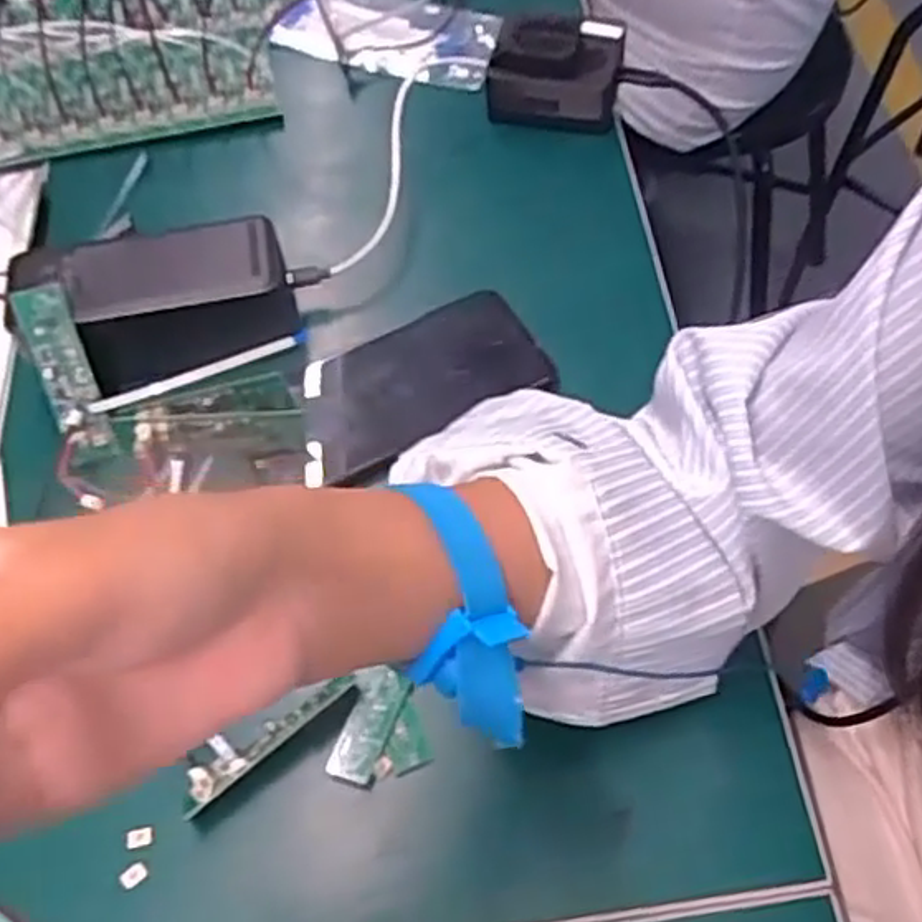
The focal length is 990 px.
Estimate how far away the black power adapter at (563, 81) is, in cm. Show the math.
Endpoints: (486, 73), (620, 73)
True span ≈ 8.4 cm
Span in the image = 620 - 486 = 134 px
Depth = focal length × true span / span in the image = 990 × 8.4 / 134 = 62.1 cm
